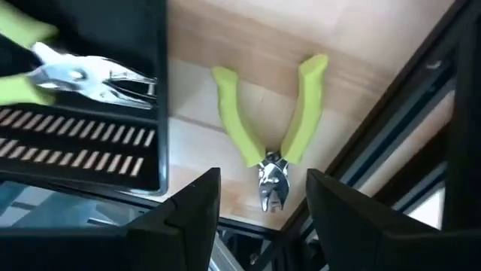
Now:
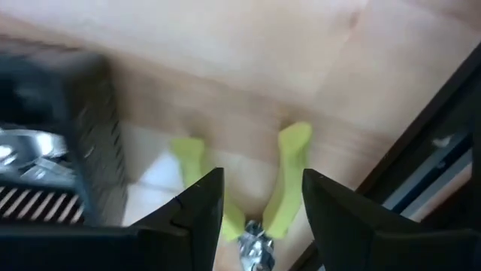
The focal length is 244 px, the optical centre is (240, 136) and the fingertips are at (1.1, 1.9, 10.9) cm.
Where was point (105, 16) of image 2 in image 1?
out of view
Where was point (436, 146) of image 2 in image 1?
[428, 71]
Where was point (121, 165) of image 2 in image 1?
[167, 95]
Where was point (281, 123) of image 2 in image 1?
[301, 57]
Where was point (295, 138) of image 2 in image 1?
[314, 67]
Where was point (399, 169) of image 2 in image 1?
[398, 98]
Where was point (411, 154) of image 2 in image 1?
[408, 82]
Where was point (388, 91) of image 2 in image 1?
[392, 28]
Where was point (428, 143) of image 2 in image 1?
[424, 68]
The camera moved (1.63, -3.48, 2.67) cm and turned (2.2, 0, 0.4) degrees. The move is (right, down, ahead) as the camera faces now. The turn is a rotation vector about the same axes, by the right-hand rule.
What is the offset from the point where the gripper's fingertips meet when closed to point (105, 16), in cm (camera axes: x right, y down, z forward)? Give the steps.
In image 1: out of view, so can't triangulate
Estimated depth ≈ 9.5 cm
Right of the camera = (x - centre x) * depth / focal length = (105 - 240) * 9.5 / 244 = -5.3 cm
Down from the camera = (y - centre y) * depth / focal length = (16 - 136) * 9.5 / 244 = -4.7 cm
From the fingertips = (right, down, depth) - fingertips = (-5.3, -4.7, 9.5) - (1.1, 1.9, 10.9) = (-6.4, -6.6, -1.4) cm
Is that point where the fingertips would close? no
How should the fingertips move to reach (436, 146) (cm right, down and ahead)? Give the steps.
In image 1: (428, 71)
Lens distortion: small
Corrected for the turn = (428, 71) rotated by (-2.2, 0, -0.4) degrees = (426, 80)
Shift in y = 80 - 146 = -66 px
Pixels from centre = 80 - 136 = -56 px
Depth = (focal length * move down - pixels from centre * move ahead) / shift = (244 * (-3.48) - (-56) * 2.67) / (-66) = (-849.12 - (-149.52)) / (-66) = -699.6 / (-66) = 10.6 cm
Right of the camera = (x - centre x) * depth / focal length = (436 - 240) * 10.6 / 244 = 8.5 cm
Down from the camera = (y - centre y) * depth / focal length = (146 - 136) * 10.6 / 244 = 0.4 cm
From the fingertips = (right, down, depth) - fingertips = (8.5, 0.4, 10.6) - (1.1, 1.9, 10.9) = (7.4, -1.5, -0.3) cm
Is that point where the fingertips would close? no
